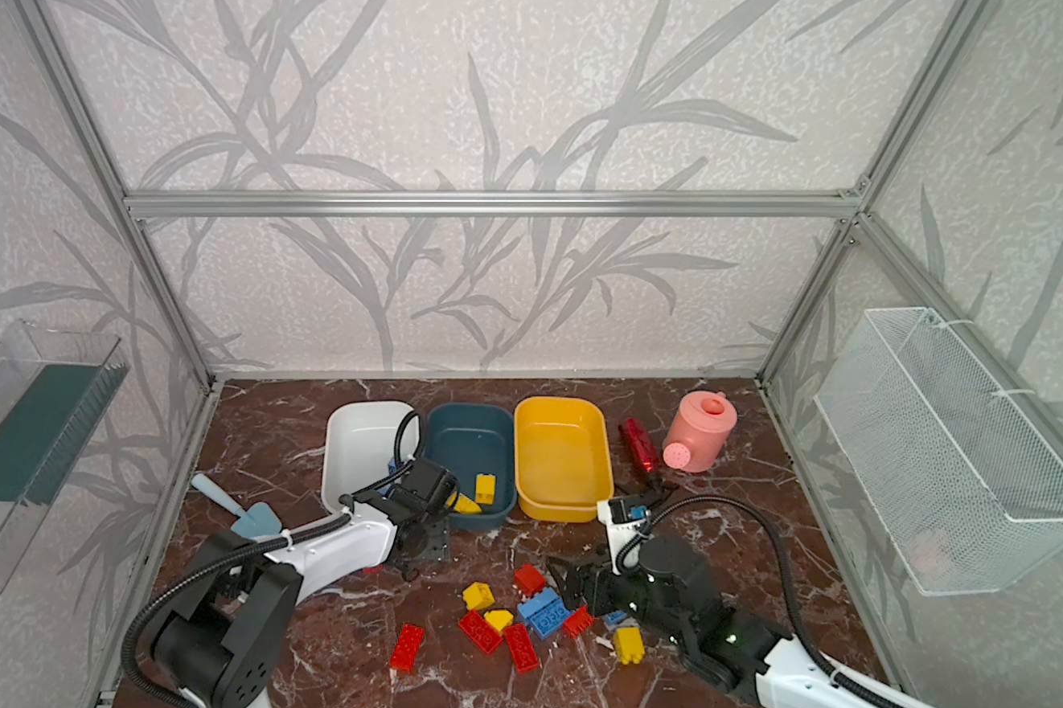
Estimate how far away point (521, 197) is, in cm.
97.5
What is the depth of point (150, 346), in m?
1.080
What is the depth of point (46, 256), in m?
0.817
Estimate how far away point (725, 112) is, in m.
0.873
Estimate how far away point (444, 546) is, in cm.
85.2
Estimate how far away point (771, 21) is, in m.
0.789
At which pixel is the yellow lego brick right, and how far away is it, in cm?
(629, 642), 84.5 cm
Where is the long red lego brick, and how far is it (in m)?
(409, 645), 0.861 m
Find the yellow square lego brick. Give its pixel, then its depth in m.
(478, 596), 0.908 m
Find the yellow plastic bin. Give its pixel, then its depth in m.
(563, 456), 1.087 m
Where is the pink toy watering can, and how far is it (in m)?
(703, 420), 1.005 m
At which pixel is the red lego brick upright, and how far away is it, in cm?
(523, 653), 85.2 cm
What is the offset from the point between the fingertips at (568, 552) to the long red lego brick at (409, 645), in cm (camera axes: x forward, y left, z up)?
4.7, 22.3, -14.6
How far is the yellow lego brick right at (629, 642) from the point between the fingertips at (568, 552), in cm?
16.6
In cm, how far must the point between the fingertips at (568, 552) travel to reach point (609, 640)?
17.5
